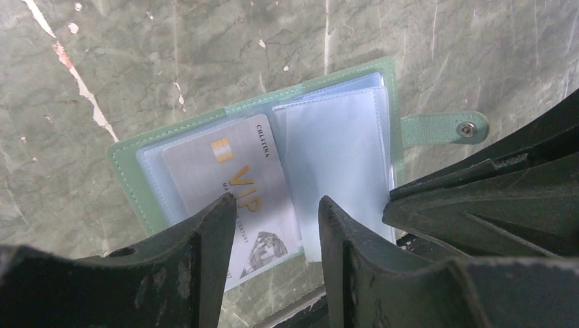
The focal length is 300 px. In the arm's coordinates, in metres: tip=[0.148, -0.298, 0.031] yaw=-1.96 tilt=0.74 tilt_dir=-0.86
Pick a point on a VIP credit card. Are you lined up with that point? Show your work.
VIP credit card: pixel (226, 160)
Where the gripper would land if it went straight down: (267, 191)
Offset right in the picture ≈ -0.022 m
Offset up in the picture ≈ 0.019 m
Picture right, in the arm's axes = (cos(yaw), sin(yaw)) = (cos(-1.96), sin(-1.96)) = (-0.379, -0.925)
Picture up, in the arm's axes = (-sin(yaw), cos(yaw)) = (0.925, -0.379)
Move = offset right * picture right + offset up * picture up = -0.022 * (-0.379, -0.925) + 0.019 * (0.925, -0.379) = (0.026, 0.013) m
Goal = tip + move = (0.148, -0.298) + (0.026, 0.013) = (0.174, -0.285) m
Length of the move = sqrt(0.026^2 + 0.013^2) = 0.029 m
Lined up (within 0.02 m)? 0.029 >= 0.02, so no
